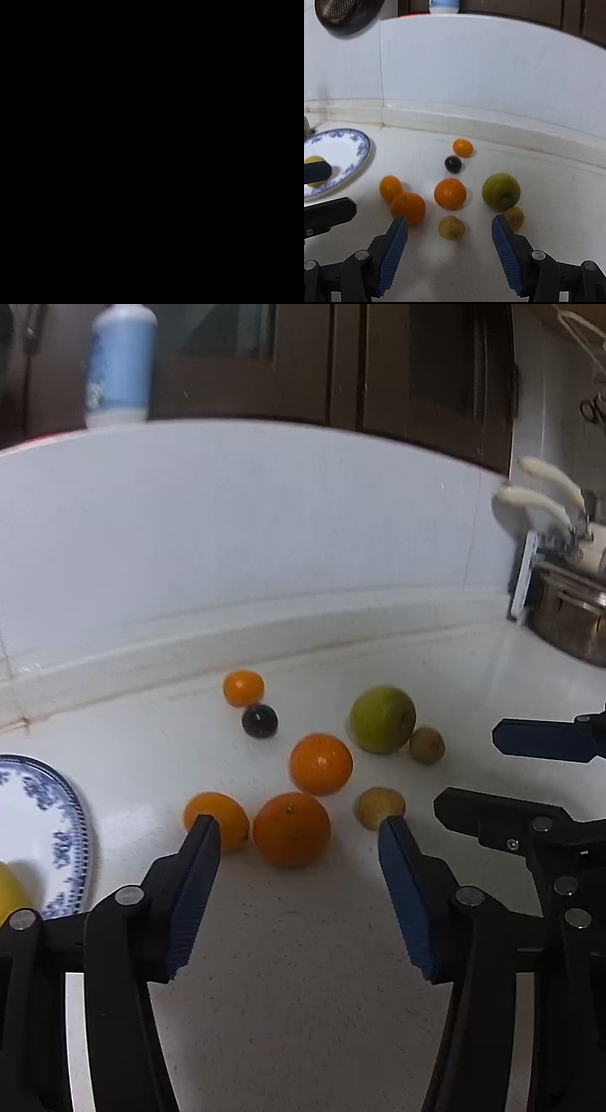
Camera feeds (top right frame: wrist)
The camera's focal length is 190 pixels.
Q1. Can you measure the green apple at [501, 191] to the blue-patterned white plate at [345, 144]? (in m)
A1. Straight line: 0.311 m.

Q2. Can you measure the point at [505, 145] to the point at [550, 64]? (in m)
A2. Straight line: 0.186 m.

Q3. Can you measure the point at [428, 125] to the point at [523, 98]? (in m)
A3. Straight line: 0.202 m.

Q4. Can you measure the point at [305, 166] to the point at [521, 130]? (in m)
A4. Straight line: 0.348 m.

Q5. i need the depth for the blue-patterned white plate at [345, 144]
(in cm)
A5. Approximately 33.9 cm.

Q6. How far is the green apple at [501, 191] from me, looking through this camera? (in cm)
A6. About 21.2 cm from the camera.

